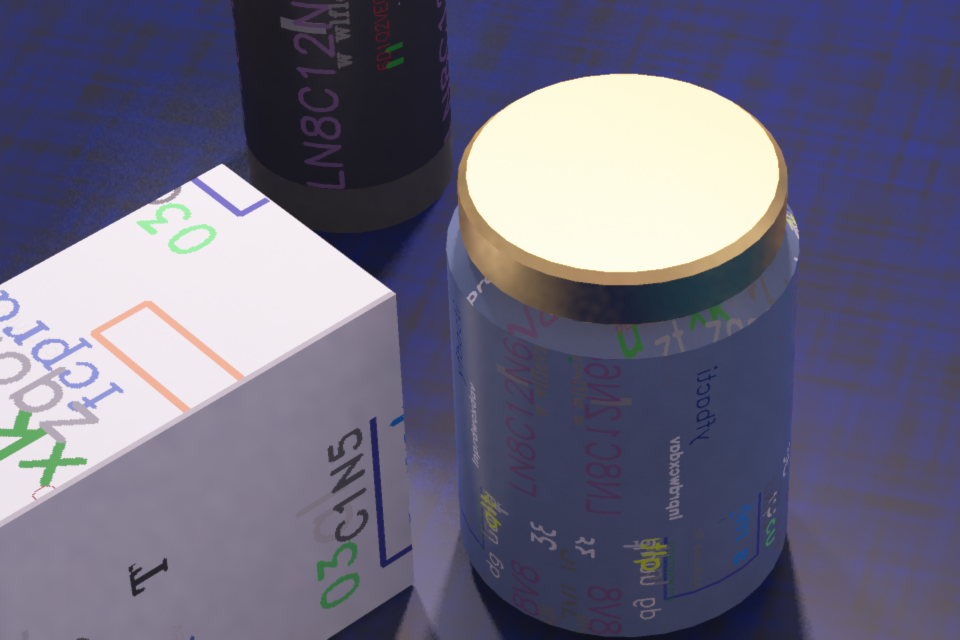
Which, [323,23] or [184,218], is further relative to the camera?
[323,23]

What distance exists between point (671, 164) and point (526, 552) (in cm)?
9.7

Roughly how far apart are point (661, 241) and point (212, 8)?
0.290 metres

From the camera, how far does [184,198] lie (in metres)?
0.731

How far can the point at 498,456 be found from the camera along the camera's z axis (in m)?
0.723

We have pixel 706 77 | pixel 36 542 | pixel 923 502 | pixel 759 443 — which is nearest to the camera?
pixel 36 542

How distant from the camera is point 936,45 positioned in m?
0.916

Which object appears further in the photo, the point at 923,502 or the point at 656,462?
the point at 923,502

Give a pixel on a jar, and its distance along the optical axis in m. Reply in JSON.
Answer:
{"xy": [623, 353], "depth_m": 0.686}

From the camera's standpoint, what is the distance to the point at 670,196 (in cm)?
69.5

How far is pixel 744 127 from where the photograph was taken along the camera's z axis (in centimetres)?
71.1

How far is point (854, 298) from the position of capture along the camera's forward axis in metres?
0.837

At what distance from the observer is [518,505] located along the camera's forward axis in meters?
0.727

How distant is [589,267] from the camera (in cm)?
67.8

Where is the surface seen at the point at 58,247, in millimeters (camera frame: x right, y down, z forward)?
(-112, -19, 862)

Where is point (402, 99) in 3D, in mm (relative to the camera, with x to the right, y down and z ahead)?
(-20, -57, 839)

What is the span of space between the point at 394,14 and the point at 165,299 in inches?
5.67

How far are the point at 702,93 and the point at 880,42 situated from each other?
208 mm
